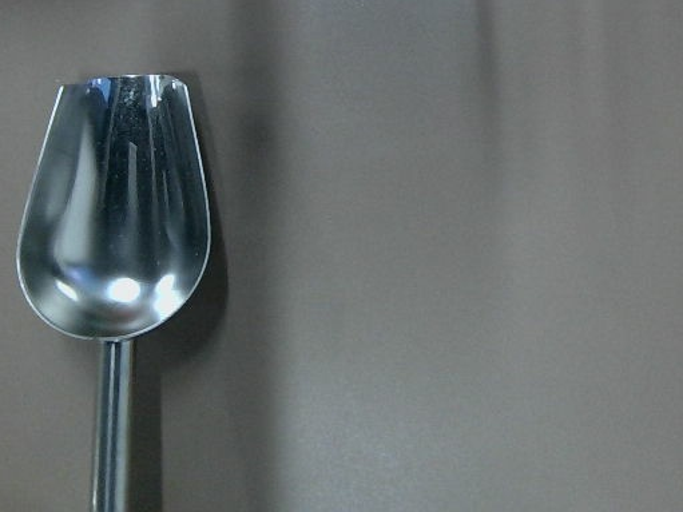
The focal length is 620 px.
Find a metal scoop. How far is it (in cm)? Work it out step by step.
Location: (114, 245)
Edge pixels: (18, 265), (180, 305)
Size in pixels = √((180 - 18)² + (305 - 265)²) = 167 px
Actual size ≈ 8.1 cm
Distance from the camera = focal length · actual size / size in pixels = 620 · 8.1 / 167 = 30.1 cm
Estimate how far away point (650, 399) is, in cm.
34.3
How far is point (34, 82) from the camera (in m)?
0.352
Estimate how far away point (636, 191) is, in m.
0.349
